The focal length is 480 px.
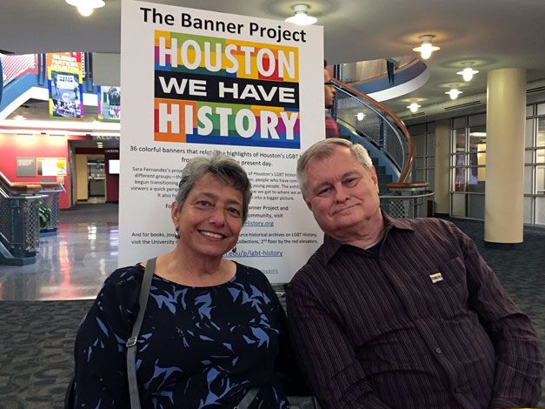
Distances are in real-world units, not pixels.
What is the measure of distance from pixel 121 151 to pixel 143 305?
0.78m

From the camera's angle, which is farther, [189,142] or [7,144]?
[7,144]

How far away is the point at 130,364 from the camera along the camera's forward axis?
4.43 ft

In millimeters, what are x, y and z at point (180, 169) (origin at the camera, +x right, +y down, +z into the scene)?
(-380, -146, 2014)

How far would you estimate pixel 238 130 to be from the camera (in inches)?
82.1

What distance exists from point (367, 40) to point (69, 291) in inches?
206

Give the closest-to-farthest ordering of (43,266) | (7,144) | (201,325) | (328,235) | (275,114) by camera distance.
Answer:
1. (201,325)
2. (328,235)
3. (275,114)
4. (43,266)
5. (7,144)

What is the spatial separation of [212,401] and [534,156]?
43.1 ft

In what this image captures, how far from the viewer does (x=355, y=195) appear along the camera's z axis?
1709 millimetres

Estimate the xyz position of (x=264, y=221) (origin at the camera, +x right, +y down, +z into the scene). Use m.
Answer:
(-0.03, 0.07, 2.12)

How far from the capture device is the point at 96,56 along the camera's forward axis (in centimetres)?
1597

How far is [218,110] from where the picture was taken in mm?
2061

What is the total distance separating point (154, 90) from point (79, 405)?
47.0 inches

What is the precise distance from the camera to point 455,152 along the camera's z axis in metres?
14.9

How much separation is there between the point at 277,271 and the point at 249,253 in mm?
149

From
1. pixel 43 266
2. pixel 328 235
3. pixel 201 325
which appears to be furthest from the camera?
pixel 43 266

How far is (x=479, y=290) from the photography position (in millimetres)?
1713

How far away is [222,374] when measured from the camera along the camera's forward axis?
1438 millimetres

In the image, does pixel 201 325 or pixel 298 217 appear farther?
pixel 298 217

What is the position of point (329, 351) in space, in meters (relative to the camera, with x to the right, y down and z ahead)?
(0.18, 0.45, 1.50)

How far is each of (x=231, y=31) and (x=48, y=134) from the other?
19860 mm

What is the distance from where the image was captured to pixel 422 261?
1.69m

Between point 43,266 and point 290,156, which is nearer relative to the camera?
point 290,156
